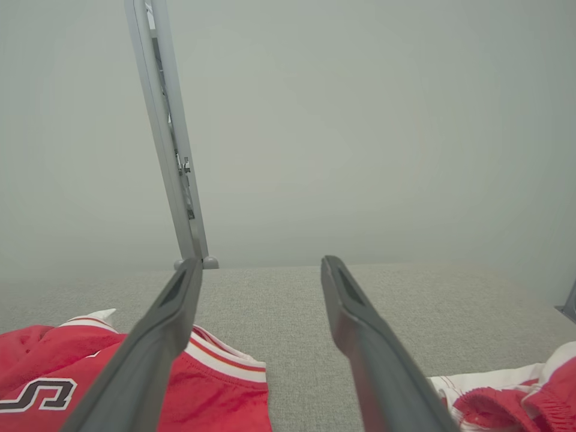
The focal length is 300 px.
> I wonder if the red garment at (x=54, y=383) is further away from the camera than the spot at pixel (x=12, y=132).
Nope
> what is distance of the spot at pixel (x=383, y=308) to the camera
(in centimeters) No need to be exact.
36 centimeters
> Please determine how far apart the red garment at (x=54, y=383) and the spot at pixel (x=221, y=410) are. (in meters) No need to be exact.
0.12 meters
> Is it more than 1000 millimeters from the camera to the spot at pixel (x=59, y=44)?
Nope
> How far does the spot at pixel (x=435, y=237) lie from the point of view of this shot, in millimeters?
737 millimeters
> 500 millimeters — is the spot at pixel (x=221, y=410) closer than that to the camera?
Yep
